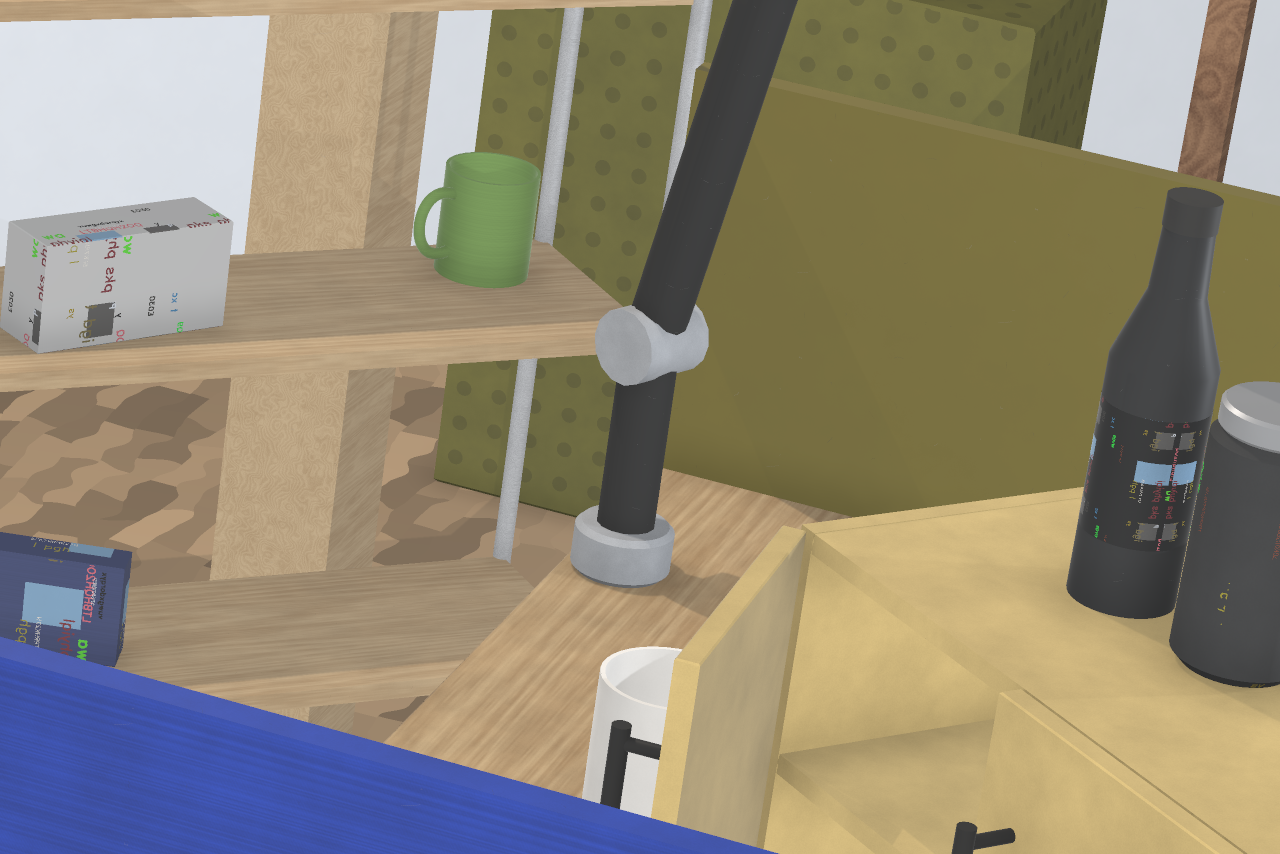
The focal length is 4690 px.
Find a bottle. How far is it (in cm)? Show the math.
Position in the image: (1152, 426)
Edges: (1116, 616), (1197, 189)
Apparent size = sqrt((1197 - 1116)^2 + (616 - 189)^2) = 435 px
True size ≈ 23.6 cm
Distance = focal length * true size / apparent size = 4690 * 23.6 / 435 = 254.4 cm
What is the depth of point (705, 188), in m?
3.043
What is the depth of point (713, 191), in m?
3.044
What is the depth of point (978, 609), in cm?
250.4
